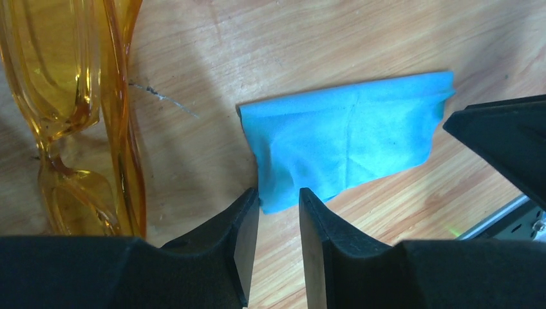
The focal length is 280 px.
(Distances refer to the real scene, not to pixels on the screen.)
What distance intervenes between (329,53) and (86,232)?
0.465 ft

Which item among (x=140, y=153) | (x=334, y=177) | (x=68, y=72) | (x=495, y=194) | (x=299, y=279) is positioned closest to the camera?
(x=68, y=72)

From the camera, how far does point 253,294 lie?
18.8 cm

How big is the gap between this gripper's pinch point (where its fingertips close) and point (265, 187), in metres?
0.007

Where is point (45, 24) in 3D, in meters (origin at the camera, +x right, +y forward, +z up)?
(-0.077, 0.091, 0.044)

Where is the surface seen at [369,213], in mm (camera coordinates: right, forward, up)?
(66, 201, -41)

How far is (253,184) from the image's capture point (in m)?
0.151

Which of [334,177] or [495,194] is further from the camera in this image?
[495,194]

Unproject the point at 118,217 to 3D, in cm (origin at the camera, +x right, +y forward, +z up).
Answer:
(-6.8, 11.8, -2.6)

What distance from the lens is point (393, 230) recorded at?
8.74 inches

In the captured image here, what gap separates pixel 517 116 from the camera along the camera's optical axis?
0.140 metres

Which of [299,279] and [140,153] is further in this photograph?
[299,279]

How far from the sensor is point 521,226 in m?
0.302

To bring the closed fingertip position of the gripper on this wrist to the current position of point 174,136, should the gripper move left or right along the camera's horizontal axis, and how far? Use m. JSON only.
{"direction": "left", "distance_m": 0.046}

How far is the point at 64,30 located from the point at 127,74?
0.075ft

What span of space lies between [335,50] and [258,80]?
42 mm

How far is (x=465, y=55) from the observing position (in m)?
0.174

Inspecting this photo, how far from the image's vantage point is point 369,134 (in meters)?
0.166

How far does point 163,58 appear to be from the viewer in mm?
110

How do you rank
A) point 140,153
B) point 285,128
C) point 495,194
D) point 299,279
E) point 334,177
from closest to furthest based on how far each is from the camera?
point 140,153 < point 285,128 < point 334,177 < point 299,279 < point 495,194

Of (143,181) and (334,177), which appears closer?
(143,181)

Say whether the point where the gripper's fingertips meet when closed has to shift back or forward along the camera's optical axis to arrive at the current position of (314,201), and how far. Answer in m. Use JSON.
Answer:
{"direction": "back", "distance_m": 0.031}

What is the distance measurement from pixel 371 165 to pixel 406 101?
44 mm

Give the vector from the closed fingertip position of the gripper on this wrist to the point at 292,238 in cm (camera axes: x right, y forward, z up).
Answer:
(1.0, 3.1, -3.4)

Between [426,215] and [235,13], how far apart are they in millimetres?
216

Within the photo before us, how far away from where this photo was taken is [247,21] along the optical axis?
116 millimetres
